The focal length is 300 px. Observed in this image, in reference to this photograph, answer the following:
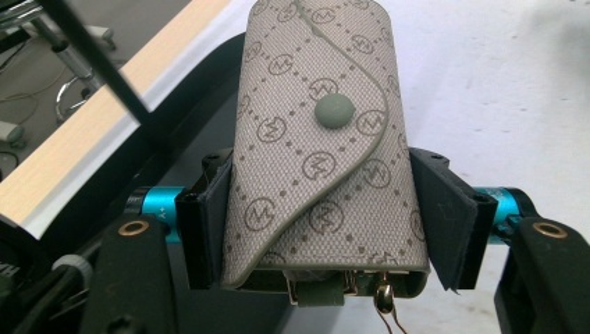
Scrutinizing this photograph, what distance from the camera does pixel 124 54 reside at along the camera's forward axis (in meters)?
1.347

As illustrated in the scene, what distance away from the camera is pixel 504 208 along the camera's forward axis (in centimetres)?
7.5

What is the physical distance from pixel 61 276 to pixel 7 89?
5.817ft

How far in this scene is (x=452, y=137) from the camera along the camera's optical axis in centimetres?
22.4

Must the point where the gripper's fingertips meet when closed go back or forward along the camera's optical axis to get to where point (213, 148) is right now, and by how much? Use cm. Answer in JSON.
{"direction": "forward", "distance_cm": 12.4}

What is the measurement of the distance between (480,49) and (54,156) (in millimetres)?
399

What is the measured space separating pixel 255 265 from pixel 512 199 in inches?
2.60

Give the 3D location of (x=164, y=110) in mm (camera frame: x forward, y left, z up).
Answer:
(227, 98, 43)

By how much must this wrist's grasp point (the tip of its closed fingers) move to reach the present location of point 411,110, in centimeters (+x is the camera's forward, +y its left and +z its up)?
(12.7, -8.3, 5.3)

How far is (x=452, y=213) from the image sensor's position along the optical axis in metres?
0.072

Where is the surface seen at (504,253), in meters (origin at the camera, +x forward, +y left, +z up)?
(0.178, -0.124, -0.052)

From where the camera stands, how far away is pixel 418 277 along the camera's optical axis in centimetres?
7.5

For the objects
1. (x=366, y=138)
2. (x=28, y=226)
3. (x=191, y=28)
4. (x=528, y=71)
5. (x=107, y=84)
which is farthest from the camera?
(x=191, y=28)

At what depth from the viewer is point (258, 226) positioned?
6.6 centimetres

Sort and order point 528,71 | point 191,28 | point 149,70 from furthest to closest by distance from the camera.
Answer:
point 191,28 → point 149,70 → point 528,71

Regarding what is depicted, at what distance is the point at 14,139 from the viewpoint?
1.100 m

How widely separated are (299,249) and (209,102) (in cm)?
22.0

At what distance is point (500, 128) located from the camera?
0.224 metres

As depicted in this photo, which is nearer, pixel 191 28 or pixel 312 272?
pixel 312 272

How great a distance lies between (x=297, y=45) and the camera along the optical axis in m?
0.087

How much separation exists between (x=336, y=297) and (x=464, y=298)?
0.437 feet

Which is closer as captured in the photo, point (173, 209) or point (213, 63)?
point (173, 209)

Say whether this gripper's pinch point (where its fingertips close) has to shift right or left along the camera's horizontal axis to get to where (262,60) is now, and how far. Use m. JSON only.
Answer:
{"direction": "left", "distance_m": 0.019}

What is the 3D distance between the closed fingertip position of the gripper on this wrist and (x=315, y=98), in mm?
44

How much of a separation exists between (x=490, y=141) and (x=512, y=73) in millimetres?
78

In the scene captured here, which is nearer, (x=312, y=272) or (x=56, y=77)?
(x=312, y=272)

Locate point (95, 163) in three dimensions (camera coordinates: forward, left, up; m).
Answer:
(0.253, 0.169, 0.003)
